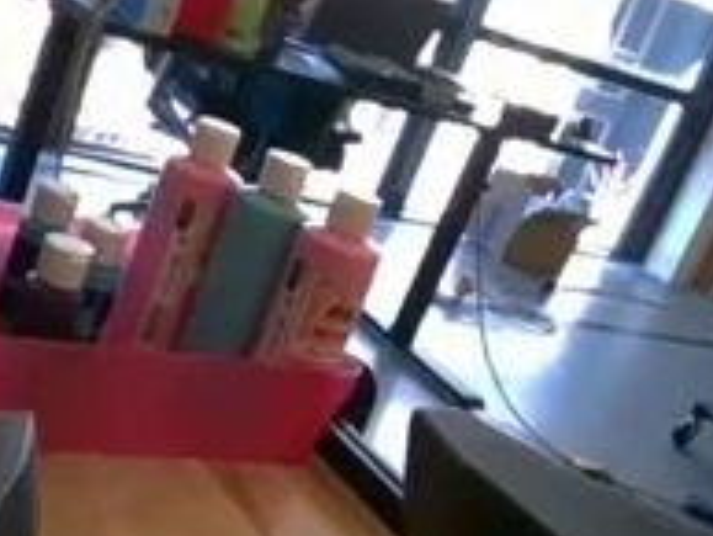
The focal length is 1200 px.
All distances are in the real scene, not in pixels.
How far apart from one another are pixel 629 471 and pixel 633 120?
212.9cm

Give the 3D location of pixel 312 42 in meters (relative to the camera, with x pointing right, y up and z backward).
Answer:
(-0.116, 0.547, -2.937)

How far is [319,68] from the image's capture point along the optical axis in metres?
2.712

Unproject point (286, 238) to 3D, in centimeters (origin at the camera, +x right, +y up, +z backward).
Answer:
(-4.2, 1.7, -69.3)

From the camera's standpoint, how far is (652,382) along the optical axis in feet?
13.696

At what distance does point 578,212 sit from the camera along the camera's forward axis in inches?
190.50

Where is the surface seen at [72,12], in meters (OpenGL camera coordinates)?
(-0.608, 0.546, -2.499)

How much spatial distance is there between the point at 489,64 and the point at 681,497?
1962mm

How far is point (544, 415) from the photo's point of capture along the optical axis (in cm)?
346.3

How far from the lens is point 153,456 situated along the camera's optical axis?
2.149ft

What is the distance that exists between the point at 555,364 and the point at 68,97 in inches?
73.72

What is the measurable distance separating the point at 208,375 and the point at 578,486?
565 millimetres

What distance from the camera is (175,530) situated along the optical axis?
59.7 cm

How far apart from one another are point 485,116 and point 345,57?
1.237 ft

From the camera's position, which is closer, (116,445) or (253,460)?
(116,445)

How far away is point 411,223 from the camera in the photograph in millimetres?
4288

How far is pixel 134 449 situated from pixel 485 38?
4.166 meters

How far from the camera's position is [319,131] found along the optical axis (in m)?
3.073

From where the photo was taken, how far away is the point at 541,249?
482.6 cm
